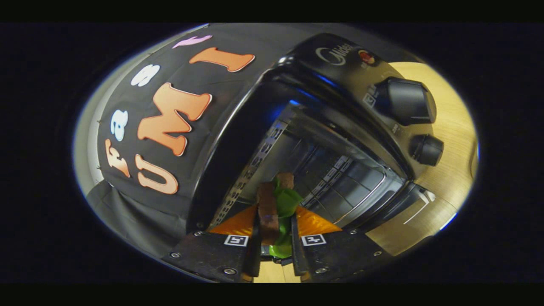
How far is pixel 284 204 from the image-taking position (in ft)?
0.362

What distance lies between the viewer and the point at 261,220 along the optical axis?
97 mm

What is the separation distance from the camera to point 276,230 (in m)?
0.094

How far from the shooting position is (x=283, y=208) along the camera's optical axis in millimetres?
107

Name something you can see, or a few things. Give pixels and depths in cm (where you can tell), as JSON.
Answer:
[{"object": "small red light", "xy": [366, 57]}, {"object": "smaller knob", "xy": [426, 149]}, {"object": "wire rack", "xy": [352, 187]}, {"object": "food", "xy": [272, 209], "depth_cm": 10.2}, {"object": "large knob", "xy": [406, 101]}, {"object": "toaster oven", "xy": [335, 127]}]

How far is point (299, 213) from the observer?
4.29 inches

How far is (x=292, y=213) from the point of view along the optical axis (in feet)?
0.345

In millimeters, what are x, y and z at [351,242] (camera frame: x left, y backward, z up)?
(-43, -56, -54)

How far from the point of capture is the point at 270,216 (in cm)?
9.7

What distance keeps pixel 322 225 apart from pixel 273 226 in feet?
0.122

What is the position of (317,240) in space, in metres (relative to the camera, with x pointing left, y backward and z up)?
(-0.024, -0.064, -0.053)

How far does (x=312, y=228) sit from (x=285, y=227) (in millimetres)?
24

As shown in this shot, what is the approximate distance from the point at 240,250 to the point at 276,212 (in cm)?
4.8

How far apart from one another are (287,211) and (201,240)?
71mm

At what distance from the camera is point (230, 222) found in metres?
0.097
